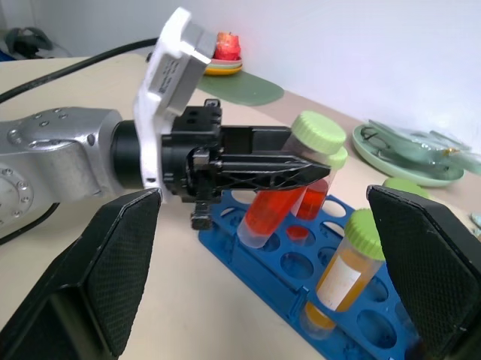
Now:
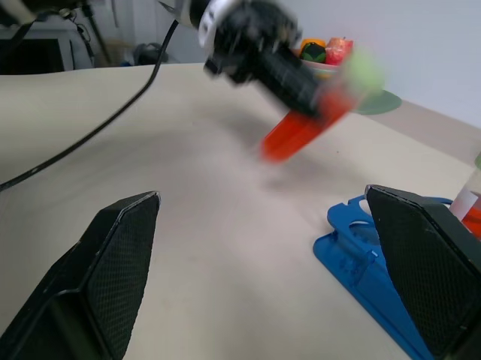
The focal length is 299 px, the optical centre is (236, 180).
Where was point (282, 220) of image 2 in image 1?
[172, 214]
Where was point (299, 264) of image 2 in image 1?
[187, 252]
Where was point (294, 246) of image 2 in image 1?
[182, 237]
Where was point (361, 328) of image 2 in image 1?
[237, 295]
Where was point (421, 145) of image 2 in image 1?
hidden
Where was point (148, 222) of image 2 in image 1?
on the gripper
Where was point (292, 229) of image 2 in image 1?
[181, 221]
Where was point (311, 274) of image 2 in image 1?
[197, 258]
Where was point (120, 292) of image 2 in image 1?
on the gripper
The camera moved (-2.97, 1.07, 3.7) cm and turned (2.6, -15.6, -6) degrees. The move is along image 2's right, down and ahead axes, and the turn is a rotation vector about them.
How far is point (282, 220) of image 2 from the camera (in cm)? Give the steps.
Match in image 1: (172, 214)
Lens distortion: small
Corrected for the turn = (172, 214) rotated by (-2.6, 15.6, 6) degrees = (250, 224)
Disparity in x = 250 - 282 = -32 px
Pixels from centre = 250 - 236 = 14 px
Depth = (focal length * move right - pixels from centre * move ahead) / disparity = (299 * (-2.97) - 14 * 3.7) / (-32) = (-888.03 - 51.8) / (-32) = -939.83 / (-32) = 29.4 cm
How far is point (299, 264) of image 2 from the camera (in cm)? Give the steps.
Match in image 1: (187, 252)
Lens distortion: small
Corrected for the turn = (187, 252) rotated by (-2.6, 15.6, 6) degrees = (261, 264)
Disparity in x = 261 - 299 = -38 px
Pixels from centre = 261 - 236 = 25 px
Depth = (focal length * move right - pixels from centre * move ahead) / disparity = (299 * (-2.97) - 25 * 3.7) / (-38) = (-888.03 - 92.5) / (-38) = -980.53 / (-38) = 25.8 cm
